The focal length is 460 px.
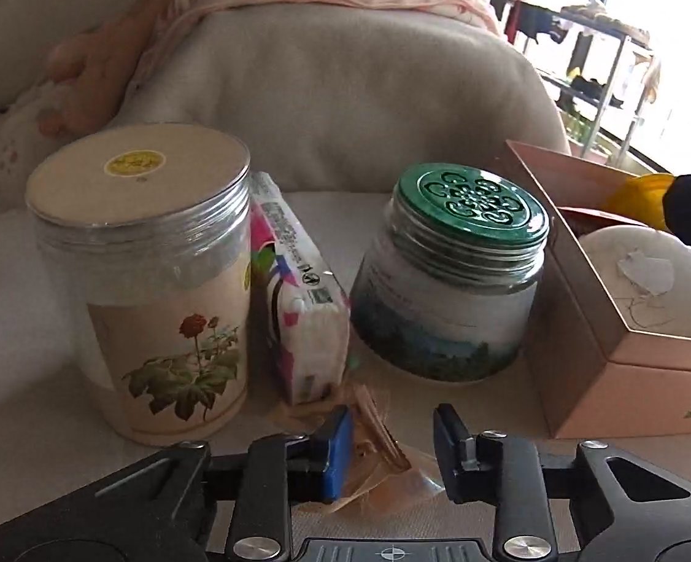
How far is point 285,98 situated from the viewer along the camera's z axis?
275 millimetres

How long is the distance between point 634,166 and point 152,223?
2350 millimetres

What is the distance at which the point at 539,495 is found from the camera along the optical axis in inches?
2.74

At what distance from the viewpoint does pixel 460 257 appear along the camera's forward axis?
6.40 inches

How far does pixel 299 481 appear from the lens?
0.289 feet

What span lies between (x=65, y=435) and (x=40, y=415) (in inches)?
0.70

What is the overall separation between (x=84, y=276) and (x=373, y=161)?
0.246m

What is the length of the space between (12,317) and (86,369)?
10.8 cm

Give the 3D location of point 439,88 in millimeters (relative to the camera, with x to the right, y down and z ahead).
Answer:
(62, -134, 294)

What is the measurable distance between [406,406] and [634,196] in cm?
24.1

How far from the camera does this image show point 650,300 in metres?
0.181

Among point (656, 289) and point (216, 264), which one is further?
point (656, 289)

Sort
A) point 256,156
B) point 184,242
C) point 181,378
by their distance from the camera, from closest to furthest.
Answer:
point 184,242 < point 181,378 < point 256,156

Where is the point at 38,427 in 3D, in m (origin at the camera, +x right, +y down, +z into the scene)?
(-0.131, 0.058, 0.155)

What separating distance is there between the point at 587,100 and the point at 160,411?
215.0 cm

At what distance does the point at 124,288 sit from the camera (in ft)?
0.377

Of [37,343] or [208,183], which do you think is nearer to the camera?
[208,183]

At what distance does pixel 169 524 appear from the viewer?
6.3 centimetres

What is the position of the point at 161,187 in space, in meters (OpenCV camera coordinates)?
(-0.051, -0.026, 0.118)

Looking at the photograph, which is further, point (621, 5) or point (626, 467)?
point (621, 5)

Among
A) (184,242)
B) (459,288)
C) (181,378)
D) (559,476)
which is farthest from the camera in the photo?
(459,288)

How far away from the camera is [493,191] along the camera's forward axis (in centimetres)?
18.6

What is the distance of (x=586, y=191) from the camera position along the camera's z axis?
1.017 feet
